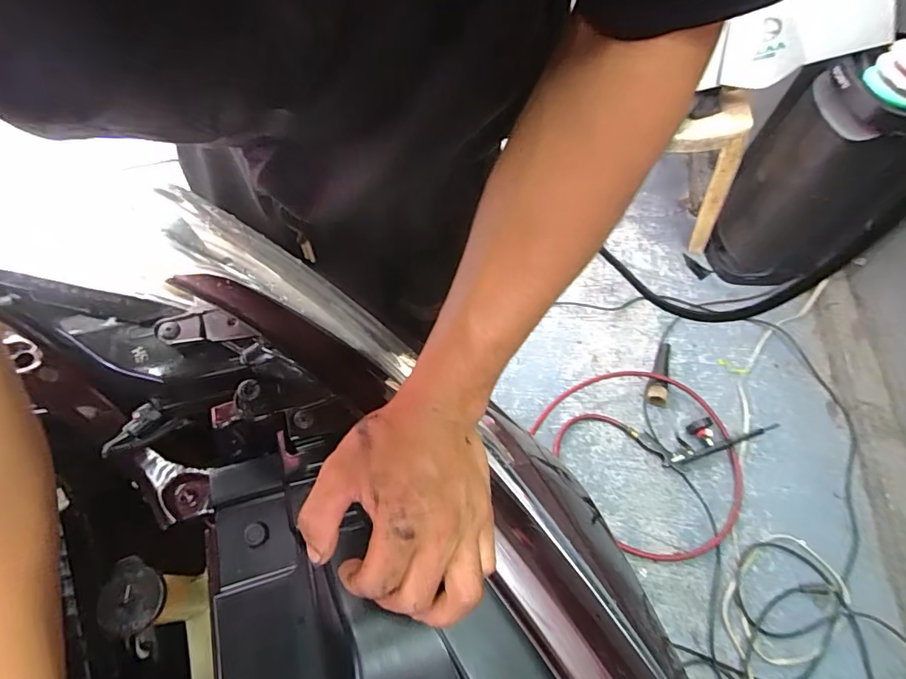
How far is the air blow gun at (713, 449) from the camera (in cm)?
117.2
